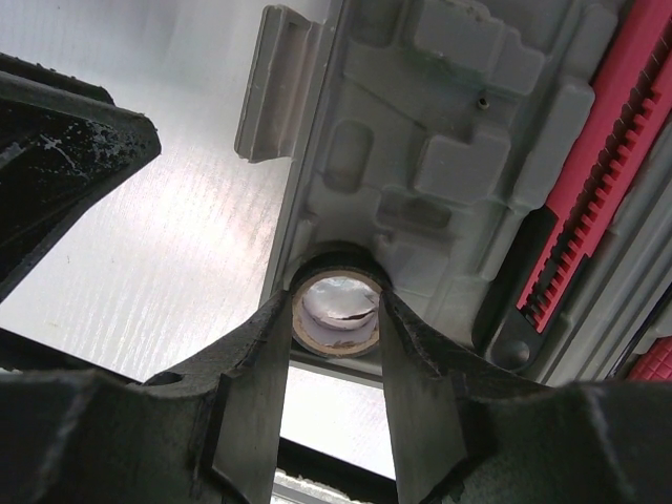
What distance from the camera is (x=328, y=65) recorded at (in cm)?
12.3

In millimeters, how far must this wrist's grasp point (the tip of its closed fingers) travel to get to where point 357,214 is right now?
32

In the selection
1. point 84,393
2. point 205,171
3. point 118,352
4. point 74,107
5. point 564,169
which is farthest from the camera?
point 118,352

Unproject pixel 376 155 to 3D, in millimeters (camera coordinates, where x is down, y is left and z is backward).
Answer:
(-34, -13, -146)

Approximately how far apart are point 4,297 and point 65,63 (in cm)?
9.7

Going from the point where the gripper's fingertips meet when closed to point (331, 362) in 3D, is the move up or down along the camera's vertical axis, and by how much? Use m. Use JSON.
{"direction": "down", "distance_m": 0.028}

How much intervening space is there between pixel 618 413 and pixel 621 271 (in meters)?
0.136

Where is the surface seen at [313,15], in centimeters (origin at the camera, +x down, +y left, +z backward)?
(-8.0, 0.9, -13.7)

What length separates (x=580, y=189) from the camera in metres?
0.138

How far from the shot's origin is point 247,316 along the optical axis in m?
0.186

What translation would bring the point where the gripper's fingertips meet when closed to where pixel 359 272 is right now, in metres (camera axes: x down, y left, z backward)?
(-0.009, -0.009, 0.001)

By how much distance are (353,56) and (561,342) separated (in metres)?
0.131

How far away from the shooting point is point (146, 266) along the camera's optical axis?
17.8cm

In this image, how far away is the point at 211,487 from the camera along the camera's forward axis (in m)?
0.063

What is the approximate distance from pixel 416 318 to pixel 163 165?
115 mm

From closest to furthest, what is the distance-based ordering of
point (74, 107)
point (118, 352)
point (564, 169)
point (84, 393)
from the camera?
point (84, 393) < point (74, 107) < point (564, 169) < point (118, 352)

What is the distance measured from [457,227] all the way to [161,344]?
0.478 feet

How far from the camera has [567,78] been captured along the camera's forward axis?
13.1 centimetres

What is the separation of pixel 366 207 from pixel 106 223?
110 mm

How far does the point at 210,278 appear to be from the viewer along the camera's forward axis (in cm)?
17.9

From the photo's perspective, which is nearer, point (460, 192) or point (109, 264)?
point (460, 192)

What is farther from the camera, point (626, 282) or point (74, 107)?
point (626, 282)

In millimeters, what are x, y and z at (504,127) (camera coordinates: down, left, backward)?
(-41, -55, -135)

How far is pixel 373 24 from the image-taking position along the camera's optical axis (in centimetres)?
12.9

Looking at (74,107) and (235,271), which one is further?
(235,271)

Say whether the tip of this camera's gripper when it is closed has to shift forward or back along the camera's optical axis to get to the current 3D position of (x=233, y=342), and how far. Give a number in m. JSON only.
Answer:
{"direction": "back", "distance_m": 0.055}

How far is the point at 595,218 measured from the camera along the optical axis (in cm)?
14.1
